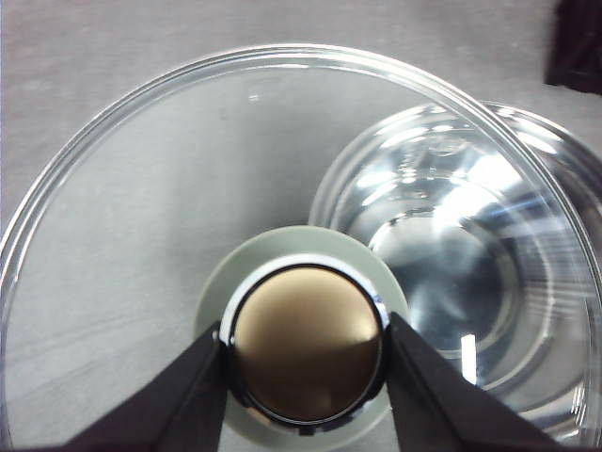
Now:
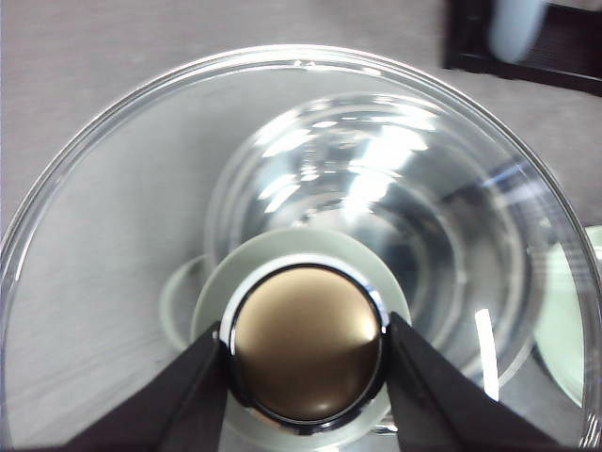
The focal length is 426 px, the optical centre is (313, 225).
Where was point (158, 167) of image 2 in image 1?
[250, 155]
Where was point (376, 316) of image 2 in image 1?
moved
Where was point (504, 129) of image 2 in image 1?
out of view
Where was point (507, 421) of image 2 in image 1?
on the gripper
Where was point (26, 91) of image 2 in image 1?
[137, 72]
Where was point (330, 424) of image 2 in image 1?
moved
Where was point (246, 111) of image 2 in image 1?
[341, 109]
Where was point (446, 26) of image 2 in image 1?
[553, 41]
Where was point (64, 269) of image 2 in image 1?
[156, 243]
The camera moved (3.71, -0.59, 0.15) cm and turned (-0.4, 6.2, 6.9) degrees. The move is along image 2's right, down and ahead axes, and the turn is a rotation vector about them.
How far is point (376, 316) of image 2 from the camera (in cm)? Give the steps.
In image 1: it moved, so can't triangulate
Depth ≈ 11.1 cm
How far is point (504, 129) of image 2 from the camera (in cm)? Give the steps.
In image 1: out of view, so can't triangulate
Depth ≈ 18.0 cm
